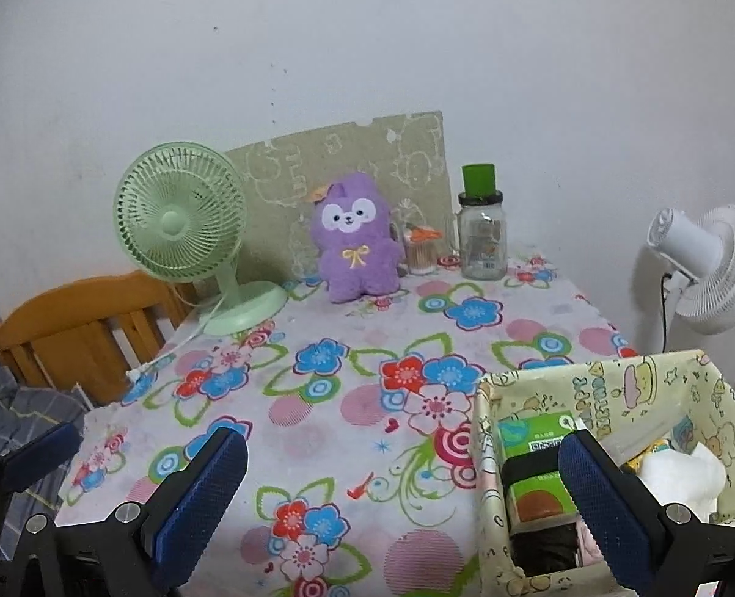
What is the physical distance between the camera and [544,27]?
0.52 metres

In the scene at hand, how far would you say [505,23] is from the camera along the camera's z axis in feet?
1.71

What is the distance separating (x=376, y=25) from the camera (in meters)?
0.54

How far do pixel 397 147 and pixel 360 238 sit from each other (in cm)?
19.5

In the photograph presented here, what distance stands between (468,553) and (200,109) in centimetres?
77.7

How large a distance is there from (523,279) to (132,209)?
613 millimetres

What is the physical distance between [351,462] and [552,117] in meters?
0.68

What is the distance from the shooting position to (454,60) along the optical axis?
1.853 feet

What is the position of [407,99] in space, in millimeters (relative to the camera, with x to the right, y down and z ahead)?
(64, -357, 602)

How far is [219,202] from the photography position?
0.48 metres

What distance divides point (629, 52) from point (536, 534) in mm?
855

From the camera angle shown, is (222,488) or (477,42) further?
(477,42)

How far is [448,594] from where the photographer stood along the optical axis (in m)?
0.19

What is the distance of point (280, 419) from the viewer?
0.39 m

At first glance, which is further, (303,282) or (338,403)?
(303,282)

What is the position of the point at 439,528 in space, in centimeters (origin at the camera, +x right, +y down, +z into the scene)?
(5.1, 17.2, 24.0)

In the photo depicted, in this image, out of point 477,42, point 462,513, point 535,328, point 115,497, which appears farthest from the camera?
point 477,42

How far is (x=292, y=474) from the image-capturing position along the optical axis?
31.7 centimetres

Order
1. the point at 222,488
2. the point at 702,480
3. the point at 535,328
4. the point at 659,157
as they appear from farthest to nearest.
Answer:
the point at 659,157, the point at 535,328, the point at 702,480, the point at 222,488

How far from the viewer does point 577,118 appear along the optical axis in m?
0.59

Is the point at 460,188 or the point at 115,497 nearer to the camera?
the point at 115,497

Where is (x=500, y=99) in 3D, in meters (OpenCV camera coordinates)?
(0.234, -0.371, 0.591)

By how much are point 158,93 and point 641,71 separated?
978 mm
